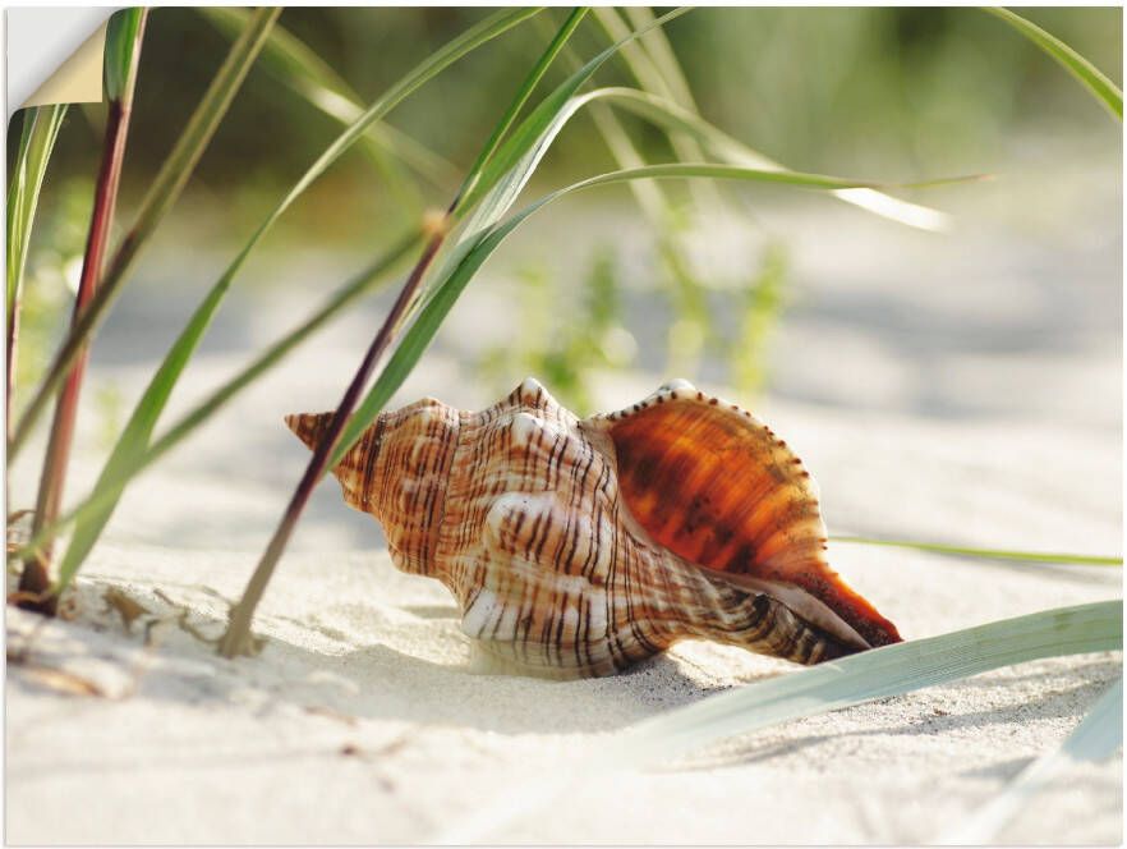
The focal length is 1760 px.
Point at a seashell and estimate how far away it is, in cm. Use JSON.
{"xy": [608, 527], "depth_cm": 29.6}
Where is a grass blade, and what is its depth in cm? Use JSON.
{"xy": [820, 697], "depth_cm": 26.5}
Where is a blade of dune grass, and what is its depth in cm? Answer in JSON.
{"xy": [91, 279], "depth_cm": 27.1}
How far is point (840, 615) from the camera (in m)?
0.306
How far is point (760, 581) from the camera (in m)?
0.308
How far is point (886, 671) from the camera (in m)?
0.279
